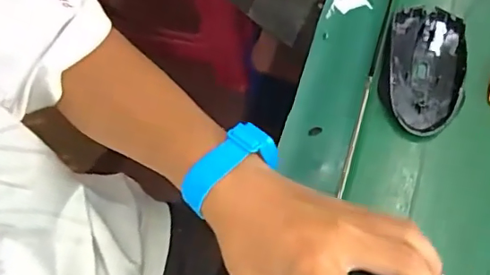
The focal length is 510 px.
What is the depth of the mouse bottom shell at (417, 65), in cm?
41.2
